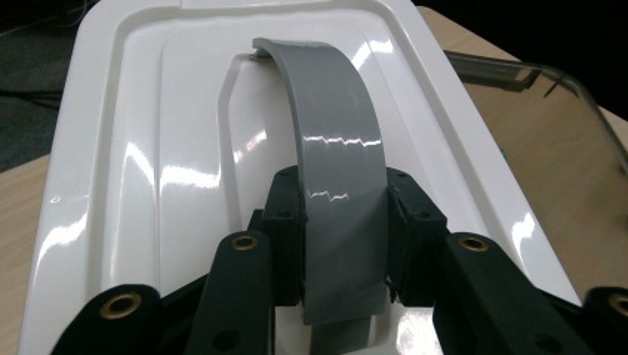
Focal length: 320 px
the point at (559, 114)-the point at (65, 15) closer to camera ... The point at (559, 114).
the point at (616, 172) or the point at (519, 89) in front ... The point at (616, 172).
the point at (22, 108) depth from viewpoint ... 118.6 cm.
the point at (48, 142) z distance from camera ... 111.1 cm.
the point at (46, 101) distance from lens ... 121.9 cm.
